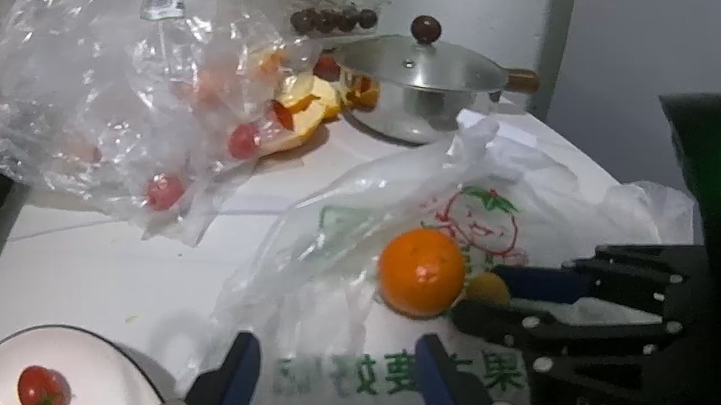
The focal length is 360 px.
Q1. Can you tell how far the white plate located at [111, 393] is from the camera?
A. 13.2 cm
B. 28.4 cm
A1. A

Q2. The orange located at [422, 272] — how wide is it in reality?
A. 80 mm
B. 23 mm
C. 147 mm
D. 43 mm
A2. D

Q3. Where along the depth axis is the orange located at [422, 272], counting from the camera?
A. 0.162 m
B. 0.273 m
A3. A

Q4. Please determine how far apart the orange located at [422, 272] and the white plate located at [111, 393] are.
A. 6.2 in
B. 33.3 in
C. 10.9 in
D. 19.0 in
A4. A

